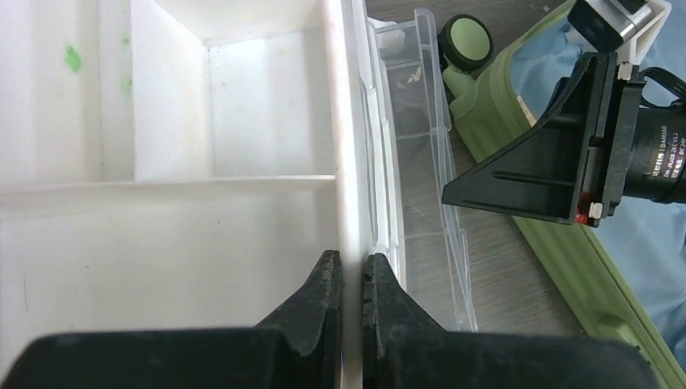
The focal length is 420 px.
Which sits further from the lens, the spot at pixel (568, 110) or the spot at pixel (270, 32)?
The spot at pixel (568, 110).
Say whether the spot at pixel (158, 253) is located less than 82mm from the camera that shot this.
No.
Estimate how far from the lens the spot at pixel (351, 86) is.
Roughly 138mm.
